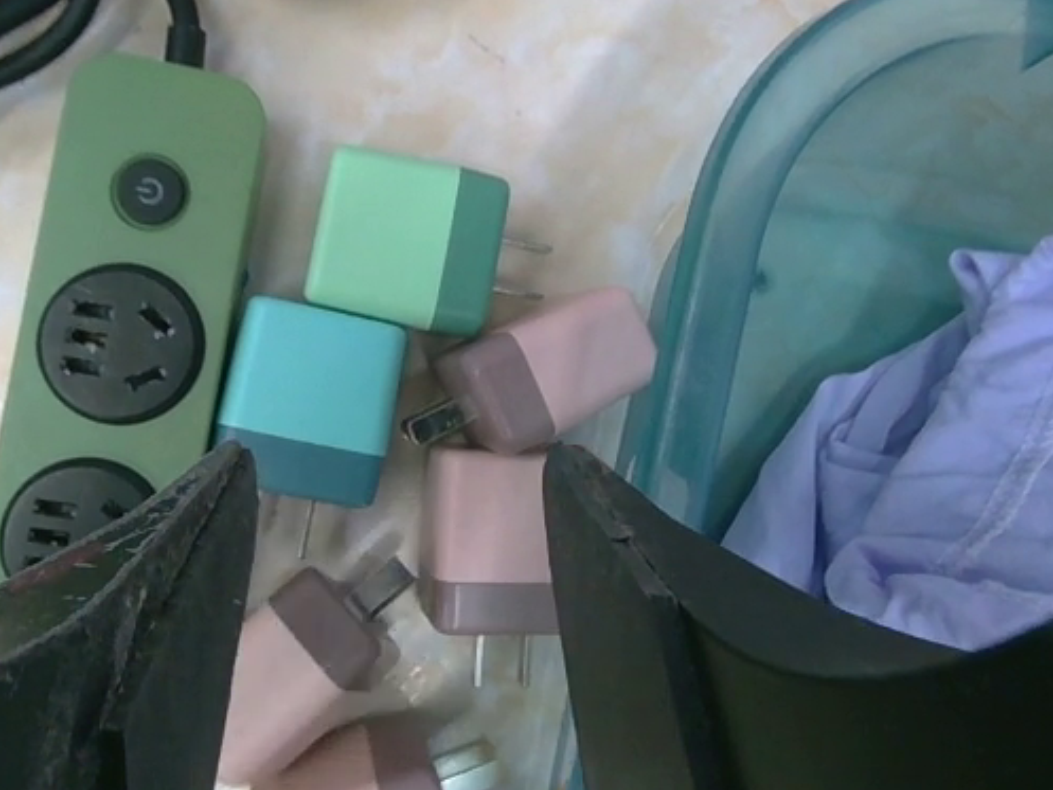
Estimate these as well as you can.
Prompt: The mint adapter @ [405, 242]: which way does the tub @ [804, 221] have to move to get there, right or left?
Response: left

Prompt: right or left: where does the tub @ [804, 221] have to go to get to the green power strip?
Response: left

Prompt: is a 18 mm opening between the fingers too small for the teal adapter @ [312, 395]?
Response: Yes.

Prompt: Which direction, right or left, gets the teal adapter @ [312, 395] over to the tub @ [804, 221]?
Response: right

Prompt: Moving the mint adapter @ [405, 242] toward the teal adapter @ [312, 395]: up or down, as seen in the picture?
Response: down

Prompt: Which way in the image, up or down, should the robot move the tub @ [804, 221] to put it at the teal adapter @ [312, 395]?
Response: down

